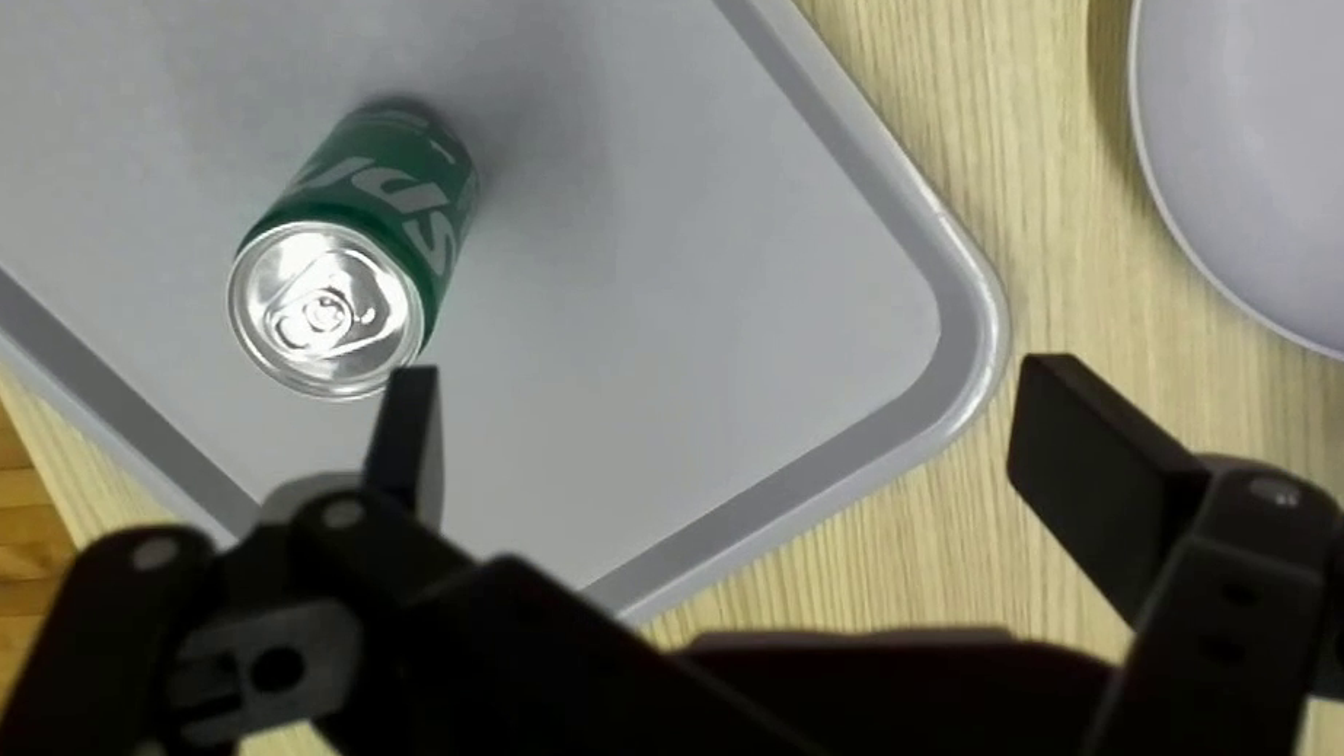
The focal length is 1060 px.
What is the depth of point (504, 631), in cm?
8.8
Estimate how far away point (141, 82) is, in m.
0.370
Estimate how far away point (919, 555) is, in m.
0.429
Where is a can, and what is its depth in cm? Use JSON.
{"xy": [347, 260], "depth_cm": 27.6}
